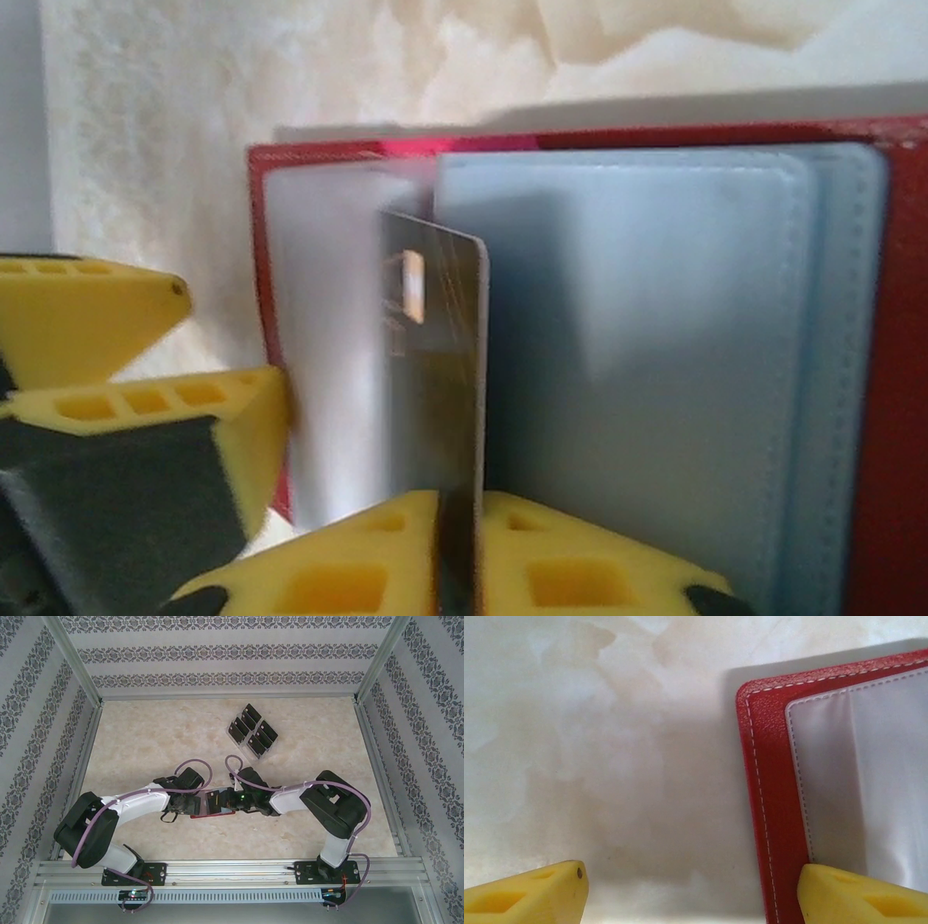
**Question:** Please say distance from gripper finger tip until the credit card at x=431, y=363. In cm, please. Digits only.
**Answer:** 2.4

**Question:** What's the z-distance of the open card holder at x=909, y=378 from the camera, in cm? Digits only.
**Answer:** 5.8

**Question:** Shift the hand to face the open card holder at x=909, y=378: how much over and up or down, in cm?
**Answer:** right: 4.3, up: 4.0

